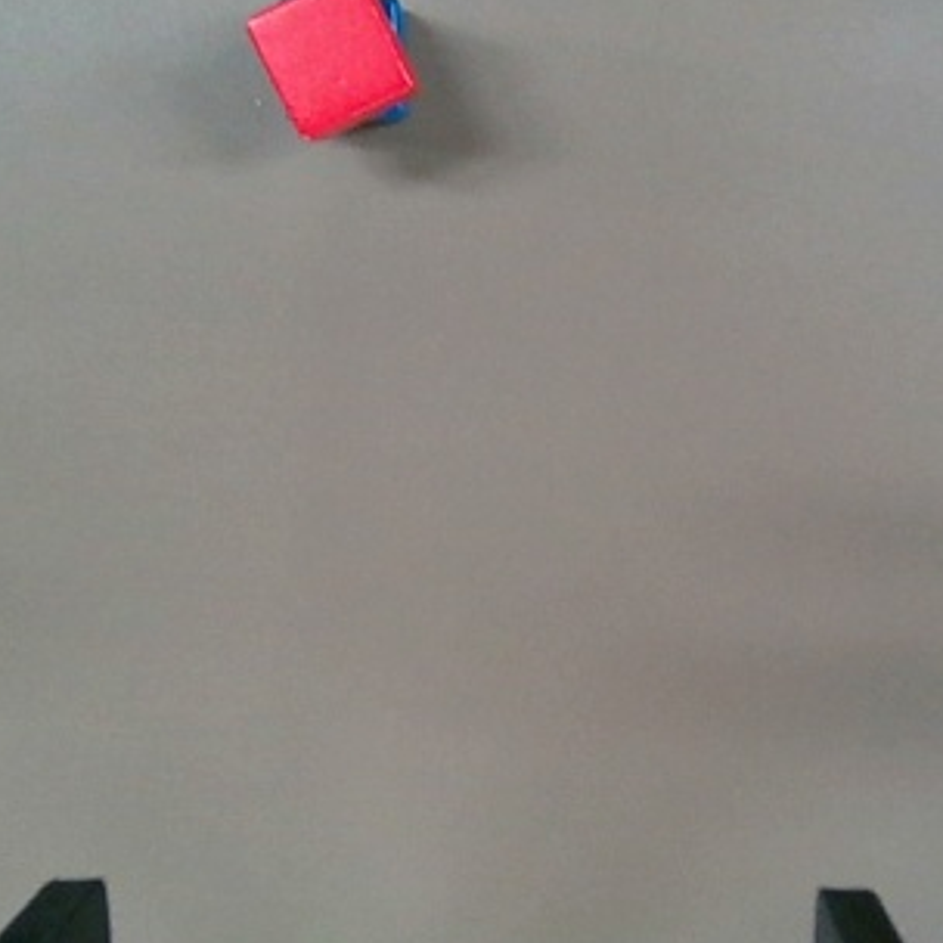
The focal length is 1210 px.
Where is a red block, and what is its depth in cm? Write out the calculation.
Location: (330, 51)
Opposite edges: (274, 85), (388, 29)
Span in the image = sqrt((388 - 274)^2 + (85 - 29)^2) = 127 px
Actual span: about 4.8 cm
Depth = focal length * actual span / span in the image = 1210 * 4.8 / 127 = 45.7 cm
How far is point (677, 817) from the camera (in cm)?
65.0
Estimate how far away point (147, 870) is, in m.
0.649
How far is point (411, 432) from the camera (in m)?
0.590
